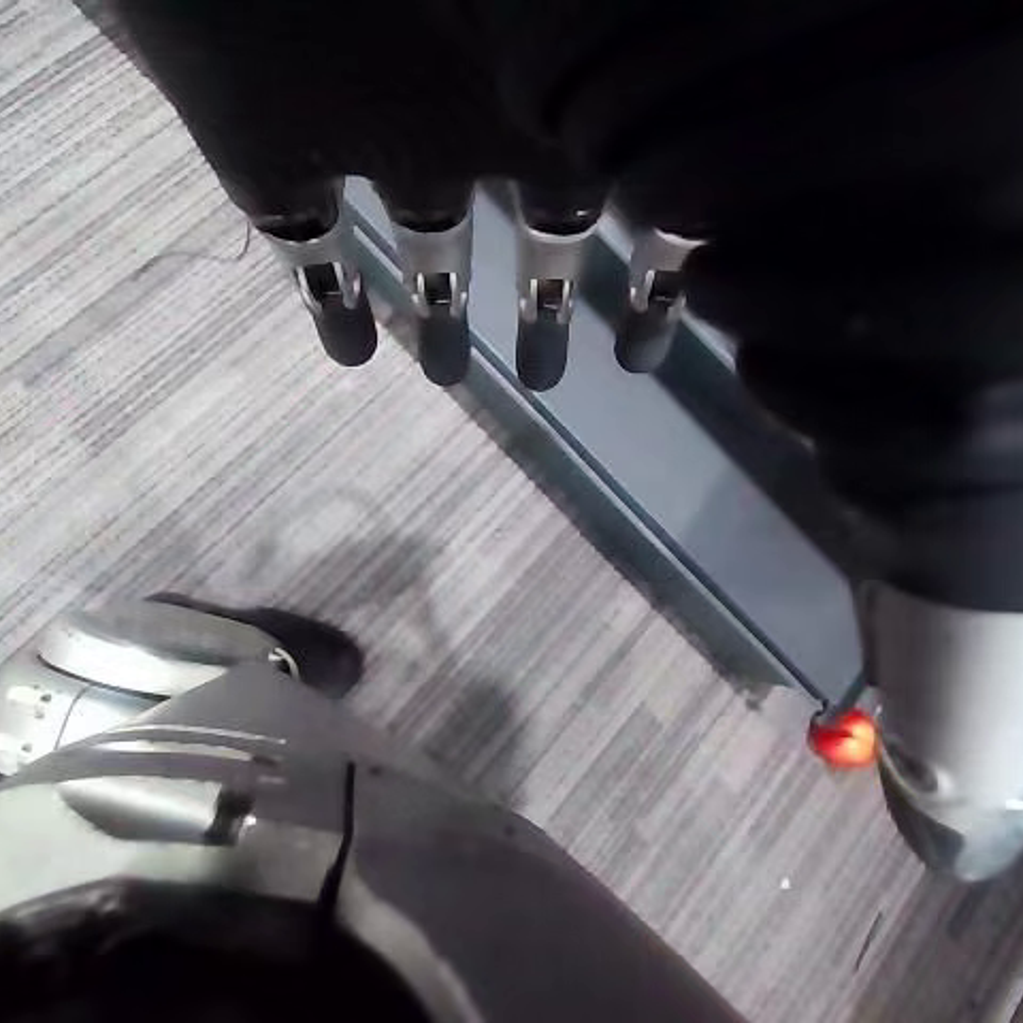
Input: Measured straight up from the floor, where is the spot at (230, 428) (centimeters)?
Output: About 0.0 cm
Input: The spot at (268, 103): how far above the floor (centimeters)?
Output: About 51.2 cm
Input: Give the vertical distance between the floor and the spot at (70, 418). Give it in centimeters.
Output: About 0.0 cm
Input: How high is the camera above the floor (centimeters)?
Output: About 59.0 cm
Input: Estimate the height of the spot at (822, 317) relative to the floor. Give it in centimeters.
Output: About 53.9 cm
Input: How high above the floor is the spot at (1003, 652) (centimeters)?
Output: About 52.8 cm
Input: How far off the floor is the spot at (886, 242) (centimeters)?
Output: About 54.7 cm
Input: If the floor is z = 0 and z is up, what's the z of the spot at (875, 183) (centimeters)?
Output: About 54.9 cm
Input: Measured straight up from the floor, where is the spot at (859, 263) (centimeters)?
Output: About 54.5 cm
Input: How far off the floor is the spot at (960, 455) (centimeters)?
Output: About 54.0 cm
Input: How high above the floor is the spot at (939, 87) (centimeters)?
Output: About 55.6 cm
